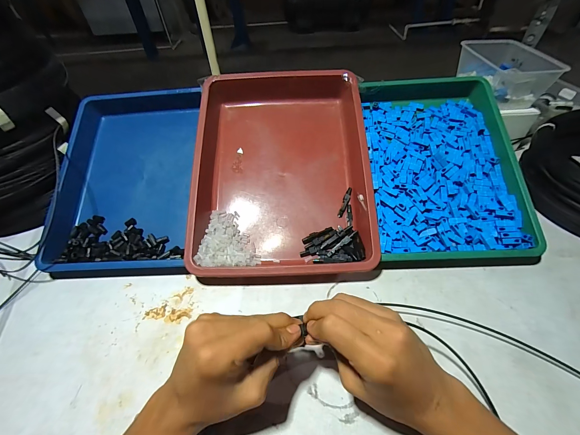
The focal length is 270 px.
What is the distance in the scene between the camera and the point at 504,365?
0.975 ft

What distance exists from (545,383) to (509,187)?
265 millimetres

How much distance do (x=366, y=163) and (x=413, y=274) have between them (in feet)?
0.578

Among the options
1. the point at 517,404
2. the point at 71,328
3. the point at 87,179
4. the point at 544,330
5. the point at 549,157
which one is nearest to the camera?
the point at 517,404

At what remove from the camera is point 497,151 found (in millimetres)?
425

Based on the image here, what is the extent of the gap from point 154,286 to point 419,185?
1.418 feet

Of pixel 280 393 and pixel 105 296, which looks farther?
pixel 105 296

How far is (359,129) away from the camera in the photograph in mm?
422

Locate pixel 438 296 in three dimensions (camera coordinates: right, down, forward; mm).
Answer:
(200, 106, 360)

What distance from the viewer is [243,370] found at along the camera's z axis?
211mm

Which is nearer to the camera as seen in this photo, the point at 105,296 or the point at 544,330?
the point at 544,330

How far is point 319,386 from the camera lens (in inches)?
11.54

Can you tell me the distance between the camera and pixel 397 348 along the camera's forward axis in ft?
0.618

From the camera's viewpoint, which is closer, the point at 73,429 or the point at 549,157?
the point at 73,429

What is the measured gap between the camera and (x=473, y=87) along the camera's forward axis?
0.471 m

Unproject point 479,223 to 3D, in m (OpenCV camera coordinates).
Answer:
(0.276, 0.008, 0.390)

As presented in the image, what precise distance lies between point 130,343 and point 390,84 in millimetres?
562

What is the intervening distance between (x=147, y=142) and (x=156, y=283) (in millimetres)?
259

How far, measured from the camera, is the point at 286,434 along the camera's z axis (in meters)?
0.267

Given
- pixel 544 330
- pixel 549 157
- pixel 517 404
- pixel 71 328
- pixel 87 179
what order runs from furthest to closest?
pixel 87 179 → pixel 549 157 → pixel 71 328 → pixel 544 330 → pixel 517 404

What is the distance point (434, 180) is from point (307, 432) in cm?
38.0

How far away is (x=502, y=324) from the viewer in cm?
32.6

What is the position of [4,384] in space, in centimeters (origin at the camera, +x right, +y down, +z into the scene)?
(-33.3, 19.5, 31.1)
